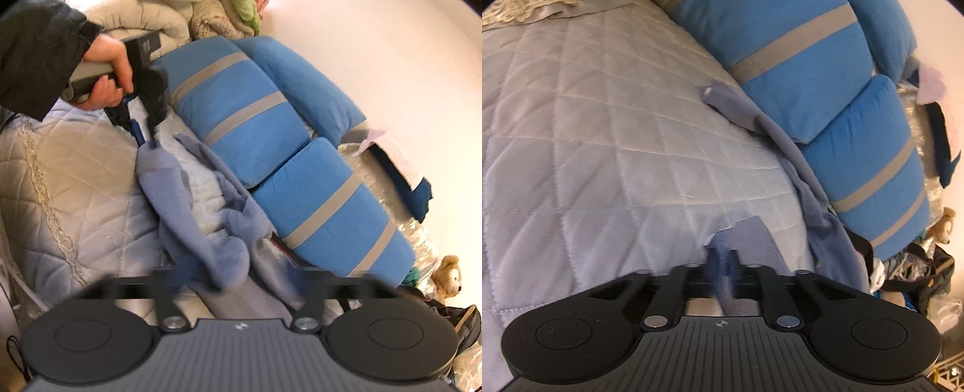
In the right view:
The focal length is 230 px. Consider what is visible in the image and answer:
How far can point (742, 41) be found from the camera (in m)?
0.304

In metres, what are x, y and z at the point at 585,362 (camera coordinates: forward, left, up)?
(0.038, 0.034, -0.040)

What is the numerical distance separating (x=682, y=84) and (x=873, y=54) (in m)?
0.526

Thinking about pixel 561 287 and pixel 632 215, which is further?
pixel 632 215

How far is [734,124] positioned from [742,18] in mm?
196

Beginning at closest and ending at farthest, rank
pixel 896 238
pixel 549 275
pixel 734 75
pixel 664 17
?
pixel 549 275 → pixel 664 17 → pixel 734 75 → pixel 896 238

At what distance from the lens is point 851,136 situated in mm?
415

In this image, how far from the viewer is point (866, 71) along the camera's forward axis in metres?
0.361

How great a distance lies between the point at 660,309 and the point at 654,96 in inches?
7.55

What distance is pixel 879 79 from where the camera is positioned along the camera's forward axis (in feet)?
1.245

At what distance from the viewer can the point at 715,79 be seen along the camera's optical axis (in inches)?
12.38

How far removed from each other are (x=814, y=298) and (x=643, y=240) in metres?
0.098

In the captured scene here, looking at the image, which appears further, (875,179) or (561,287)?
(875,179)

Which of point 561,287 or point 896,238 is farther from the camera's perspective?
point 896,238

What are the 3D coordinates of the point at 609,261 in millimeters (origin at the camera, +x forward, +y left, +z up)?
(105, 58, -30)

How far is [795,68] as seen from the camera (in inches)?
13.12

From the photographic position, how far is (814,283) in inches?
3.31

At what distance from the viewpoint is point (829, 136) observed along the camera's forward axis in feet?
1.424

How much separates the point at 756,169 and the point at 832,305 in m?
0.228

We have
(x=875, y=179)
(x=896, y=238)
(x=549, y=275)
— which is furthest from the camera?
(x=896, y=238)

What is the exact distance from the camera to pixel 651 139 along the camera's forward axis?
168 millimetres

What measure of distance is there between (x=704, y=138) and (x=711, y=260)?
5.58 inches

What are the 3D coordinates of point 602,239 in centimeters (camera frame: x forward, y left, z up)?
(10.7, 6.3, -1.9)
